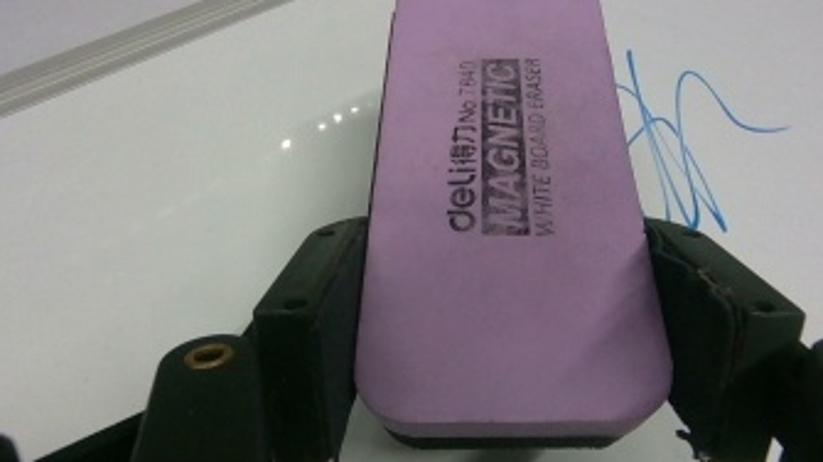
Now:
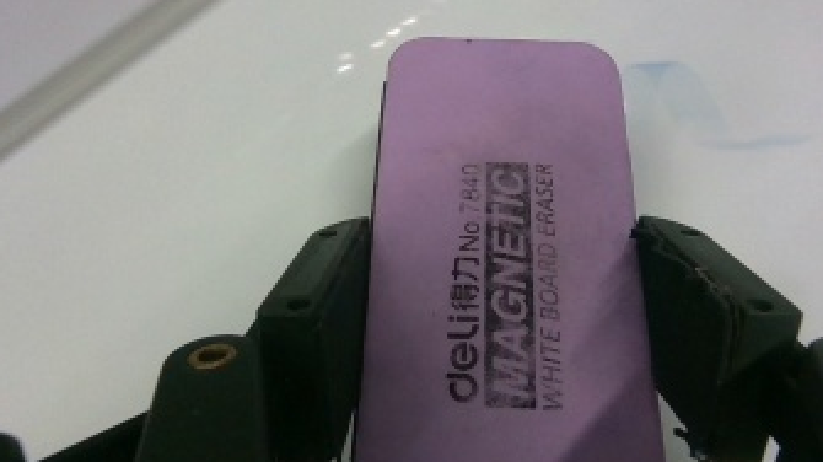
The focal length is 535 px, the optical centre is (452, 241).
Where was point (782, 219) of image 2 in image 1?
[790, 178]
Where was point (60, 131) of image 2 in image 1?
[195, 47]
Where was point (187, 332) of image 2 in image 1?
[326, 206]
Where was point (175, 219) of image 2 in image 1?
[310, 124]
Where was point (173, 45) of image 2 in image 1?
[302, 2]
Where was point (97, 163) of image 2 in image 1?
[232, 75]
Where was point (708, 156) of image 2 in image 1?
[735, 133]
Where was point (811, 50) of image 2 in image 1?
[796, 81]
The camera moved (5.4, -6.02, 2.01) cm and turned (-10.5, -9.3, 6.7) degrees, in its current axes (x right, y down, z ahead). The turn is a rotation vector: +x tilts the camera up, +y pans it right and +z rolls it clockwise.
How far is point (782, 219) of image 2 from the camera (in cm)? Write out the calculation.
Match in image 1: (790, 178)
Lens distortion: small
Without the rotation = (790, 178) rotated by (10.5, 9.3, -6.7) degrees = (931, 6)
Shift in y = 6 - 219 = -213 px
Pixels from centre = 6 - 241 = -235 px
Depth = (focal length * move down - pixels from centre * move ahead) / shift = (535 * (-6.02) - (-235) * 2.01) / (-213) = (-3220.7 - (-472.35)) / (-213) = -2748.35 / (-213) = 12.9 cm
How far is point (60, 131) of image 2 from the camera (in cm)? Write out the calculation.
Match in image 1: (195, 47)
Lens distortion: small
Without the rotation = (195, 47) rotated by (10.5, 9.3, -6.7) degrees = (253, -27)
Shift in x = 253 - 60 = 193 px
Pixels from centre = 253 - 452 = -199 px
Depth = (focal length * move right - pixels from centre * move ahead) / shift = (535 * 5.4 - (-199) * 2.01) / 193 = (2889 - (-399.99)) / 193 = 3288.99 / 193 = 17.0 cm
